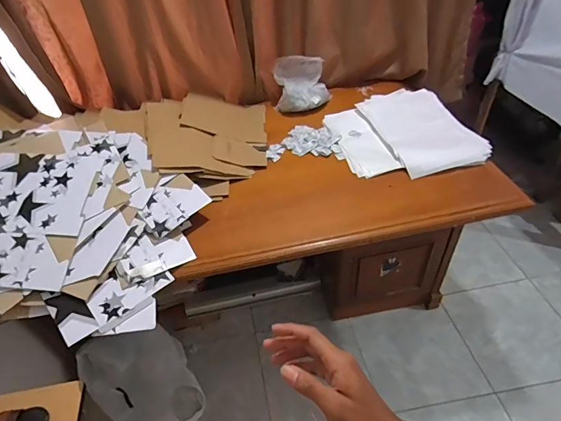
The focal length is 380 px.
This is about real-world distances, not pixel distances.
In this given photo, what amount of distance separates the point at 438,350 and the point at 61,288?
1.425 metres

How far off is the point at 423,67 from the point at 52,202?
139.5cm

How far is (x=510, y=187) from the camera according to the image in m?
1.145

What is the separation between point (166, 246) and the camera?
1.018 m

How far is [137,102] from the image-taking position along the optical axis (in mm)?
1481

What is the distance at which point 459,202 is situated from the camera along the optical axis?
1.184 meters

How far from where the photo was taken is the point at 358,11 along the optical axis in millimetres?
1438

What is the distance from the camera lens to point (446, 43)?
1551 mm

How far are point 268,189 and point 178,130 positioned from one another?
1.258 feet

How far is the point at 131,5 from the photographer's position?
3.979 feet

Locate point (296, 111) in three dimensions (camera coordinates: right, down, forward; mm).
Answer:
(55, -383, 1473)

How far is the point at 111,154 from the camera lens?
44.64 inches

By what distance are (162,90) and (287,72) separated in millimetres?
503

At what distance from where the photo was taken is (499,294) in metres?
1.802

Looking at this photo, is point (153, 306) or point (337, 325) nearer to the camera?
point (153, 306)

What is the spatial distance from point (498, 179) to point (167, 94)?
3.838 feet

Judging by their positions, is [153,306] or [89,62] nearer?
[153,306]

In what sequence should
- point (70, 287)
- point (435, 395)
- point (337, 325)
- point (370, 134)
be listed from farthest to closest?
point (337, 325) → point (435, 395) → point (370, 134) → point (70, 287)

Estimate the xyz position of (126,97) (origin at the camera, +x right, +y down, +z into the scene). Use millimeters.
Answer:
(-628, -461, 1473)

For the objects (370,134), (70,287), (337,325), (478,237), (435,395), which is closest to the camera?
(70,287)

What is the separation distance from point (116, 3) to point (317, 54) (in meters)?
0.773

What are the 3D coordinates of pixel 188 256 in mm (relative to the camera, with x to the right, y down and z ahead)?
(-255, 126, 1018)
